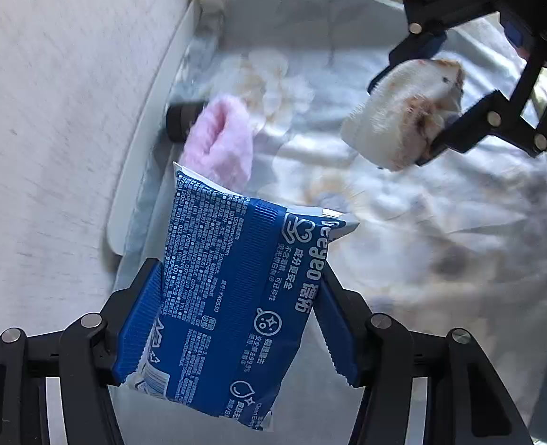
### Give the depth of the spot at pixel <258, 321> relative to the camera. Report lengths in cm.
10.2

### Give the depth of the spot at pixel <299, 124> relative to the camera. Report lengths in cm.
22.0

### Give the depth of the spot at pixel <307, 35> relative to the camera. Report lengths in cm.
24.4

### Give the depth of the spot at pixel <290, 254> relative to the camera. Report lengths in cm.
10.1

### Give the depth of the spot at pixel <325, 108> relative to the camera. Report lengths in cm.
22.2

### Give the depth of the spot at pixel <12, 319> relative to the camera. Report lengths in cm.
13.3

